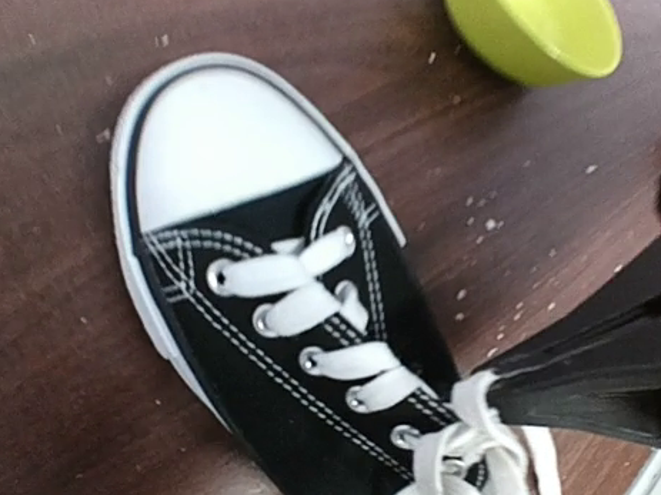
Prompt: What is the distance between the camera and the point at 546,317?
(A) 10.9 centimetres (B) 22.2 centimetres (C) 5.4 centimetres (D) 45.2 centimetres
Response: B

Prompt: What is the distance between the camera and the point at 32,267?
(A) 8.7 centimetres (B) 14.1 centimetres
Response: B

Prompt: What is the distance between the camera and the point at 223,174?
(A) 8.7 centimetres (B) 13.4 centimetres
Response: B

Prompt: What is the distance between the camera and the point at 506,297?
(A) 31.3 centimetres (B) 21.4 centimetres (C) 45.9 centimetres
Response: B

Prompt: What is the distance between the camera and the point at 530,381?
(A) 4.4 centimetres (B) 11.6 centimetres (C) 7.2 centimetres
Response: B

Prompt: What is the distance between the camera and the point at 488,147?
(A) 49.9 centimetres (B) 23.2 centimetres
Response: B

